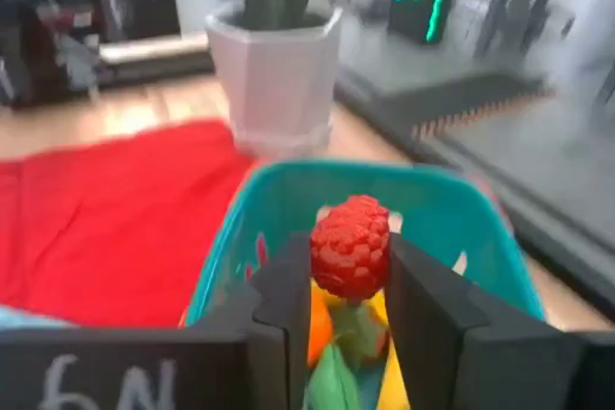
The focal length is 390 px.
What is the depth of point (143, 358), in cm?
3.5
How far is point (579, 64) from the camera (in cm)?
308.9
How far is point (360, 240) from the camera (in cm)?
9.8
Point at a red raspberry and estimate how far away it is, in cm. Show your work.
Location: (352, 232)
Edge pixels: (349, 197), (349, 298)
Apparent size = 298 - 197 = 101 px
True size: about 2.7 cm
Depth = focal length * true size / apparent size = 390 * 2.7 / 101 = 10.4 cm
